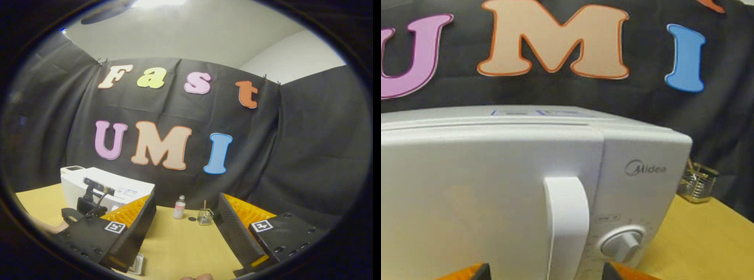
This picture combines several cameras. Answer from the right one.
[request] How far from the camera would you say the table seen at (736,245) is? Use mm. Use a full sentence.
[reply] The picture puts the table seen at (736,245) at a depth of 324 millimeters.
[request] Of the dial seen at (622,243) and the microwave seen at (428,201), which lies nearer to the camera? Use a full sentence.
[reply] Between the microwave seen at (428,201) and the dial seen at (622,243), the nearer to the camera turns out to be the microwave.
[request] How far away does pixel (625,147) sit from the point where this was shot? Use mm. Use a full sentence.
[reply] Seen from the camera, pixel (625,147) lies at a depth of 155 millimeters.
